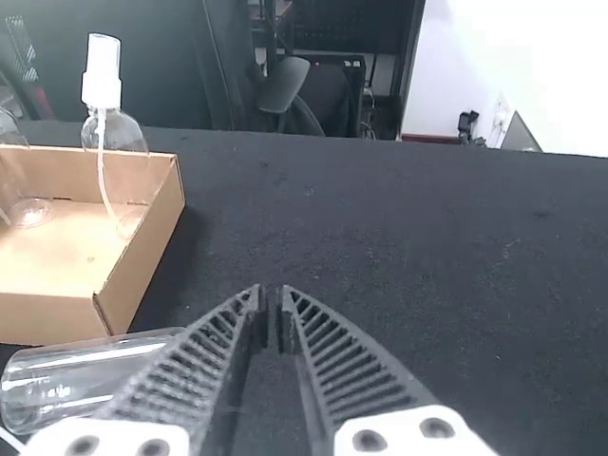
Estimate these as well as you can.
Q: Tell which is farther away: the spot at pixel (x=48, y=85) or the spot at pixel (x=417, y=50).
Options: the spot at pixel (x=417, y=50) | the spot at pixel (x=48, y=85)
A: the spot at pixel (x=417, y=50)
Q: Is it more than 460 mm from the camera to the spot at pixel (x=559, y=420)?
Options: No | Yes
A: No
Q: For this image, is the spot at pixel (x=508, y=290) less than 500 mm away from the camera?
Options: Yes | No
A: Yes
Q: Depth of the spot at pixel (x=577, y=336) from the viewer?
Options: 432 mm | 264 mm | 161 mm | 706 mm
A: 264 mm
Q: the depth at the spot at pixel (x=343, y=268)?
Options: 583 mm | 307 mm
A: 307 mm
